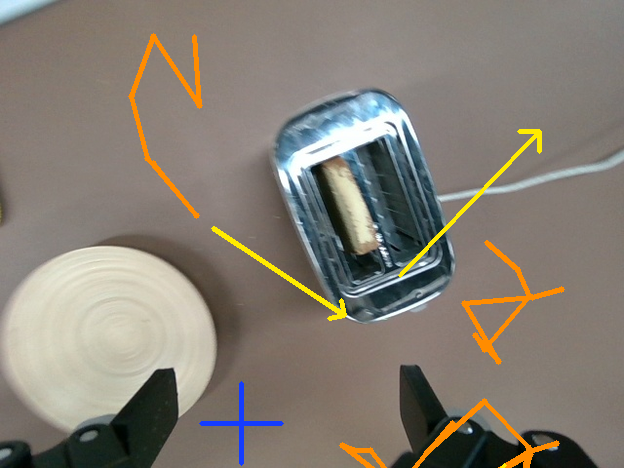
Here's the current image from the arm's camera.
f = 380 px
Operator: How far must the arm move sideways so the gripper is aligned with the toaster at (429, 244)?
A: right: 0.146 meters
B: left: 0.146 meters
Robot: A
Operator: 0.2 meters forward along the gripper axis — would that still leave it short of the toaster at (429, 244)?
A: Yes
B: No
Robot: A
